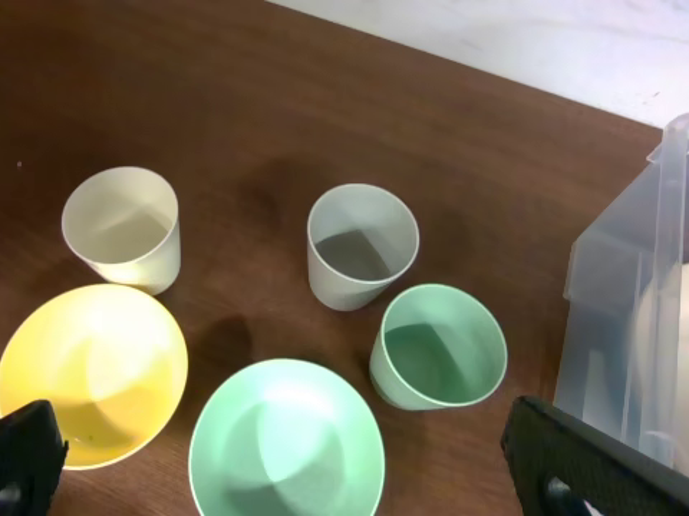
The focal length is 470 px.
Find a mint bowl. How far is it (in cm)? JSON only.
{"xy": [286, 439], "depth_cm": 33.2}
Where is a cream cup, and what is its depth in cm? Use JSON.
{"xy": [122, 227], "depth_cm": 36.3}
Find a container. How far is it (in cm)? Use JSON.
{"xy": [632, 273], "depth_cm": 28.6}
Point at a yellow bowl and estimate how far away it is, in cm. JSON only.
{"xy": [92, 374], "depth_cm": 34.5}
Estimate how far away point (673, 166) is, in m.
0.280
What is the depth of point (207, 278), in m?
0.389
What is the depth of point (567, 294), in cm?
39.1
